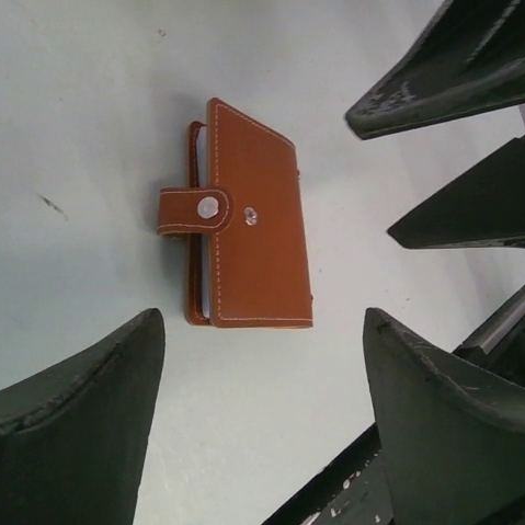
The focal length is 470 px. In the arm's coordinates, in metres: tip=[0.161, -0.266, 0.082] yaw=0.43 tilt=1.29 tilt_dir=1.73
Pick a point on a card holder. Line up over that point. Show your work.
Card holder: pixel (240, 210)
Spot straight below the gripper: (147, 345)
Error right in the picture ≈ 0.027 m
Error up in the picture ≈ 0.061 m
Picture right, in the arm's axes = (cos(yaw), sin(yaw)) = (cos(0.43), sin(0.43)) = (0.909, 0.417)
Picture up, in the arm's axes = (-sin(yaw), cos(yaw)) = (-0.417, 0.909)
Move = error right × picture right + error up × picture up = 0.027 × (0.909, 0.417) + 0.061 × (-0.417, 0.909) = (-0.001, 0.067) m
New position = tip + move = (0.161, -0.266) + (-0.001, 0.067) = (0.160, -0.199) m
Length of the move = √((-0.001)² + 0.067²) = 0.067 m
Lined up already (within 0.02 m)? 0.067 ≥ 0.02, so no
